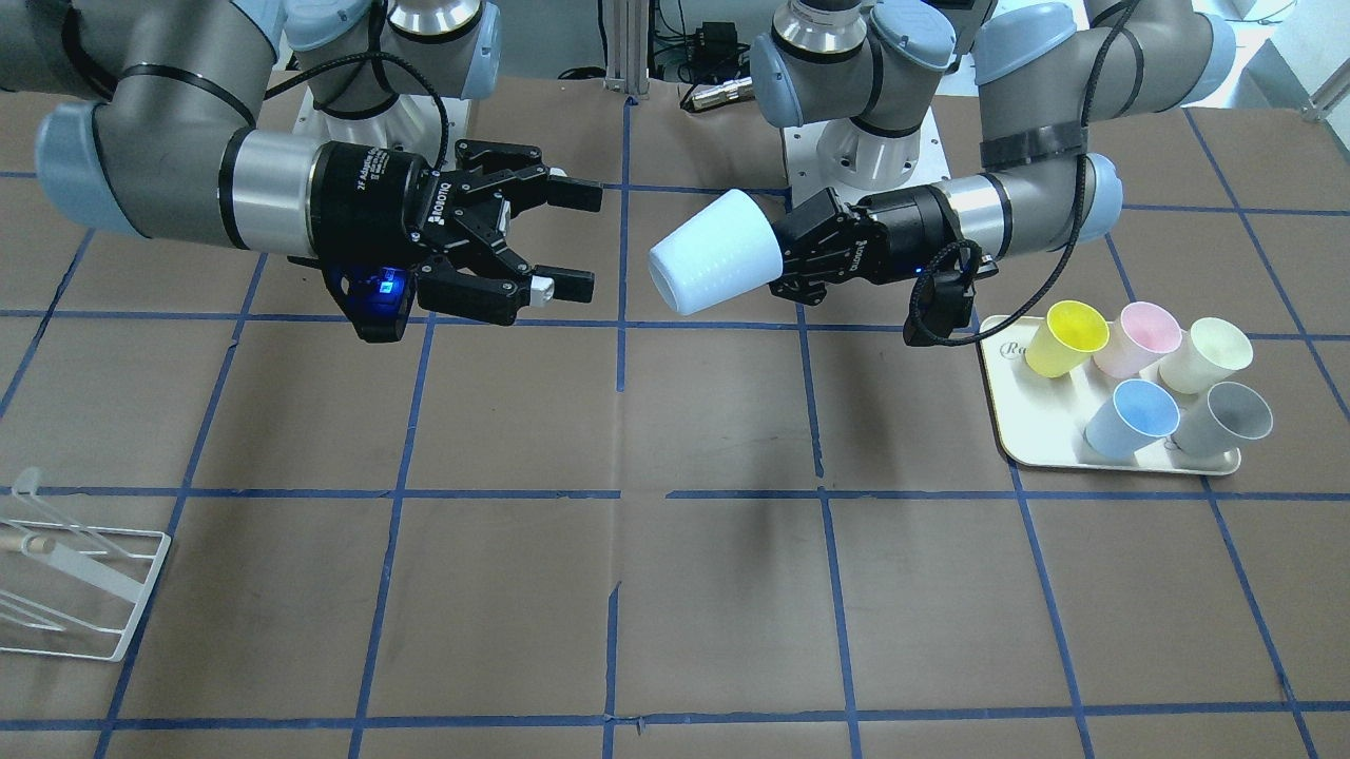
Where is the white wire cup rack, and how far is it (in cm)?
(78, 591), 76.6 cm
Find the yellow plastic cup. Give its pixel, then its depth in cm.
(1063, 342), 89.9 cm
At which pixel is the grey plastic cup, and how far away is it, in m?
(1231, 415), 0.890 m
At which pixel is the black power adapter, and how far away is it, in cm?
(713, 50), 226.4 cm
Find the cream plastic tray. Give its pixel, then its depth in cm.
(1040, 422), 91.6 cm
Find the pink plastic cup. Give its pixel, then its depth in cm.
(1143, 332), 94.3 cm
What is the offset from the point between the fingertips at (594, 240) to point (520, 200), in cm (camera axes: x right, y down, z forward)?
-5.3, -3.1, 1.5
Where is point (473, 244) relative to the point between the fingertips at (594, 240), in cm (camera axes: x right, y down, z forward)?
-7.2, 0.9, -3.7
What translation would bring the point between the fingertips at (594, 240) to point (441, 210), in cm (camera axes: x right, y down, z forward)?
-9.5, -1.4, -2.8
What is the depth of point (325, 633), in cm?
76.0
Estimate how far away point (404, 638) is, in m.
0.76
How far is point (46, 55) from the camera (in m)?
0.46
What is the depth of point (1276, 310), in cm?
103.5
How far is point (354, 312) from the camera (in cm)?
51.0
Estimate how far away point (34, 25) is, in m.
0.45
